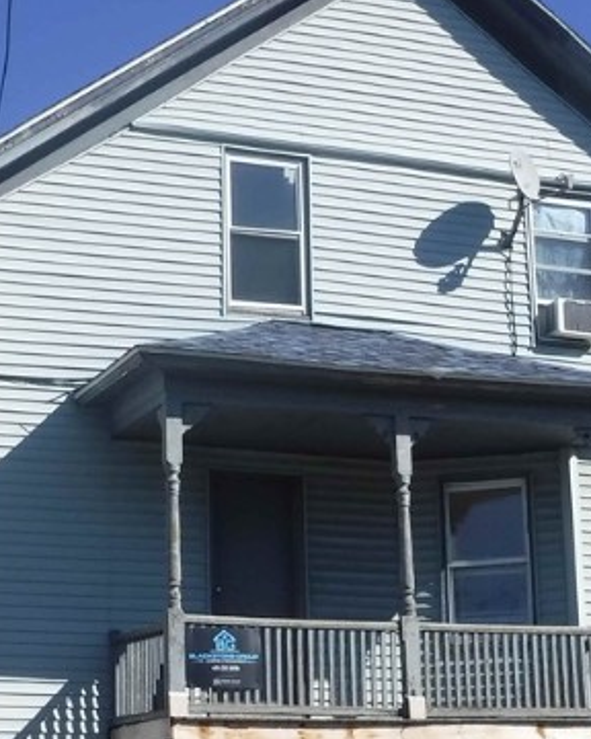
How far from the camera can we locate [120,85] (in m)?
19.2

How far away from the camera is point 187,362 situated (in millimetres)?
16734

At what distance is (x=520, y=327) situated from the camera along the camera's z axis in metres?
20.3

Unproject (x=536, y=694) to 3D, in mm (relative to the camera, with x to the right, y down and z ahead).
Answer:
(2142, 2883, 17112)

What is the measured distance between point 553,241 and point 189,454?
16.1 ft

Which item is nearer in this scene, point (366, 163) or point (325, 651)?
point (325, 651)

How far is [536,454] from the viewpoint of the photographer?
1898cm

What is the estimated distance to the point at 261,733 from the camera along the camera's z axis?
1614cm

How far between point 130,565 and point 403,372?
315 centimetres

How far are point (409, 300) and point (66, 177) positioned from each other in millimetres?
3695

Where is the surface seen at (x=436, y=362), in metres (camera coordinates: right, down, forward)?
(1.28, -0.06, 17.82)

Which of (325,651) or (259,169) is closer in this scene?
(325,651)

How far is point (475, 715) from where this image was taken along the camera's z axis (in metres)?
16.8

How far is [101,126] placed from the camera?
1921 centimetres

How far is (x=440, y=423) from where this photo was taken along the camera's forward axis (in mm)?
17836

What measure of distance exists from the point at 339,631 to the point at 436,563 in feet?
7.20

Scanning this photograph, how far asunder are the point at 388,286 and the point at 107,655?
4.95m

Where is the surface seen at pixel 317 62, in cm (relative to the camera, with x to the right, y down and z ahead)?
(22, -316, 2041)

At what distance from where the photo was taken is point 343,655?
662 inches

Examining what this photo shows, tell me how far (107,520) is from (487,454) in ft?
12.5

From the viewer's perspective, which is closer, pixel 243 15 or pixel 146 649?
pixel 146 649
